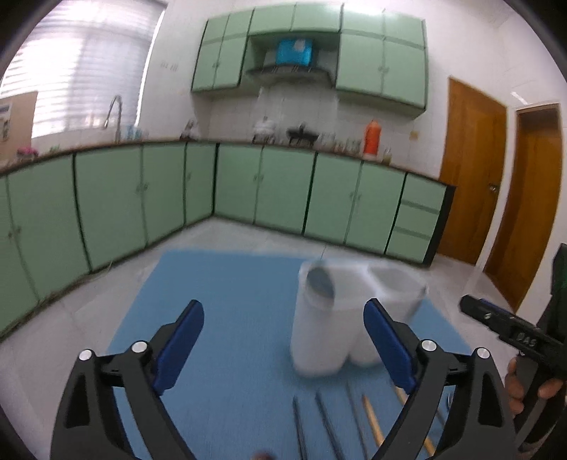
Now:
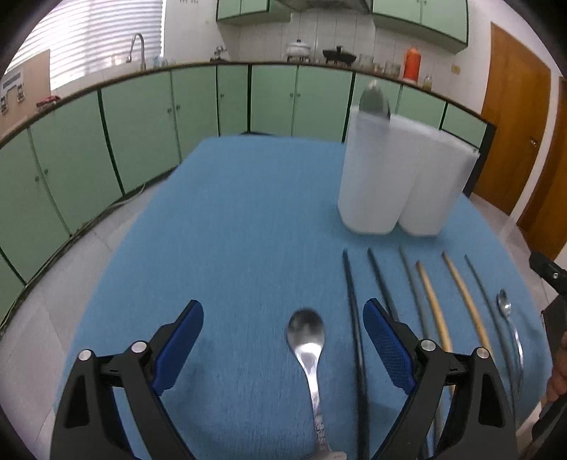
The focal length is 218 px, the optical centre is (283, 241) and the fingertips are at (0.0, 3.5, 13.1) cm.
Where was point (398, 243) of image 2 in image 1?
[345, 380]
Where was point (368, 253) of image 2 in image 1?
[316, 397]
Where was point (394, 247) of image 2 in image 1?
[341, 384]
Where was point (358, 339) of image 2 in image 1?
out of view
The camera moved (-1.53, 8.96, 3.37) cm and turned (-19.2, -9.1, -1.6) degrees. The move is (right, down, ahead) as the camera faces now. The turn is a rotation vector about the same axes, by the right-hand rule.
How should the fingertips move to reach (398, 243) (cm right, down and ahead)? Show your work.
Match in image 1: (345, 380)
Lens distortion: too large to triangulate
Depth ≈ 21.3 cm
Right of the camera ≈ 12.4 cm
Down from the camera ≈ 0.2 cm
From the fingertips = (right, down, depth) - fingertips = (12.4, 0.2, 21.3) - (0.0, 3.5, 13.1) = (12.4, -3.3, 8.2) cm
If I closed now, would that point be between the fingertips? no
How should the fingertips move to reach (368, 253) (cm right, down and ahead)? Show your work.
Match in image 1: (316, 397)
Lens distortion: too large to triangulate
Depth ≈ 19.8 cm
Right of the camera ≈ 8.2 cm
Down from the camera ≈ 1.1 cm
From the fingertips = (right, down, depth) - fingertips = (8.2, 1.1, 19.8) - (0.0, 3.5, 13.1) = (8.2, -2.4, 6.7) cm
If I closed now, would that point be between the fingertips? no
